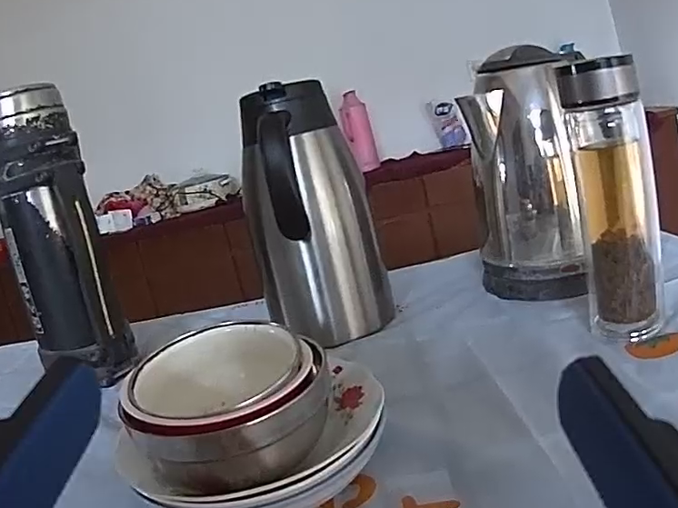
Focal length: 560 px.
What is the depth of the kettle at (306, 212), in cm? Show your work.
Physical size ≈ 12.1 cm
Opposite edges: (249, 227), (366, 198)
Size in the image = √((366 − 249)² + (227 − 198)²) = 121 px
Depth = focal length × physical size / size in the image = 560 × 12.1 / 121 = 56.0 cm
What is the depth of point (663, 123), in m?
2.118
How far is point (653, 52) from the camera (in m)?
2.178
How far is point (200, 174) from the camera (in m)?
2.648
